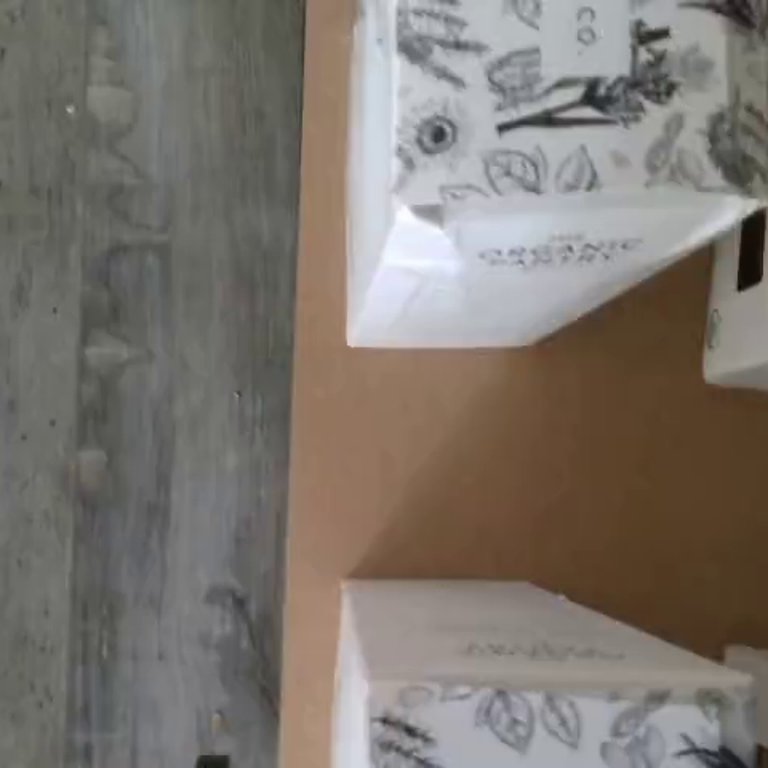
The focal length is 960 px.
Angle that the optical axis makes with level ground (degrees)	83 degrees
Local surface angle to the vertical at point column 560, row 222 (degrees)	9 degrees
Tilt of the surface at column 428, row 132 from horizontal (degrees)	11 degrees
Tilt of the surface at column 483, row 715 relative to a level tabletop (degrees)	5 degrees
